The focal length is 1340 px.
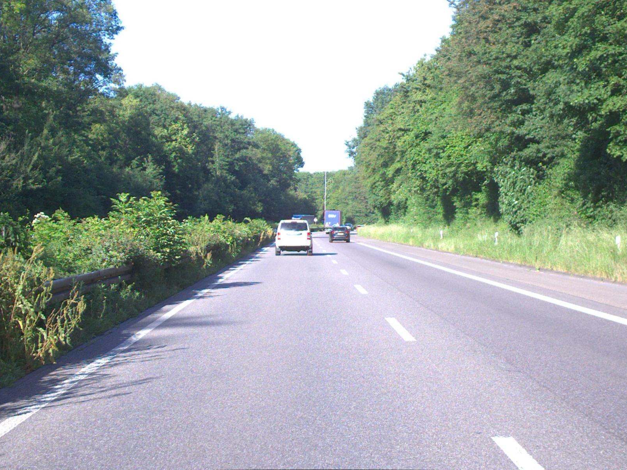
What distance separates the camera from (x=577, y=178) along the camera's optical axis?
5267 cm

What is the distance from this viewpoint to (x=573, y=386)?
13.1m

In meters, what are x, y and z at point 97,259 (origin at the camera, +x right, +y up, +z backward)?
(-3.79, -0.44, -23.54)

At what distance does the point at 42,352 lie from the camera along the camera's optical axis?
13.4 metres

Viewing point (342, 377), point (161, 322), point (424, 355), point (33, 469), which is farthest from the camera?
point (161, 322)

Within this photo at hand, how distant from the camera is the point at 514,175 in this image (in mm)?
67482

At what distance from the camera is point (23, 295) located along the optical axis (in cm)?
1359

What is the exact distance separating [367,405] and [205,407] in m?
1.40

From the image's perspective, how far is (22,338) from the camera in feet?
44.0

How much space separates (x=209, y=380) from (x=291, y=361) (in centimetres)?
211

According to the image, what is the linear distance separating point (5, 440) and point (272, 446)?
6.31ft

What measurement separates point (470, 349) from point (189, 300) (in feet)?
38.6

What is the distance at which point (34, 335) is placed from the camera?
13.4m

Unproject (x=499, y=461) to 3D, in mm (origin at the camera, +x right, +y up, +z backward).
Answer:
(1241, -1496, -8942)

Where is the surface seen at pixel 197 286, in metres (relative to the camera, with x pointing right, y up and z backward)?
(-2.73, -1.21, -31.56)

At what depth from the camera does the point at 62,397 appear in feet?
39.5

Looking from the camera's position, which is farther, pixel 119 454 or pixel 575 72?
pixel 575 72

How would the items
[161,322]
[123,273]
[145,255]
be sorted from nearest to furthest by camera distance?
[161,322]
[123,273]
[145,255]

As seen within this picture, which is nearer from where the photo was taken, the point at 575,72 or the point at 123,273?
the point at 123,273

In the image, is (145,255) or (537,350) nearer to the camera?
(537,350)

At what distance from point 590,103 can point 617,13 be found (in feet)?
9.41

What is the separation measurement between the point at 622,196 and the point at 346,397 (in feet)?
134

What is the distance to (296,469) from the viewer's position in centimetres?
865
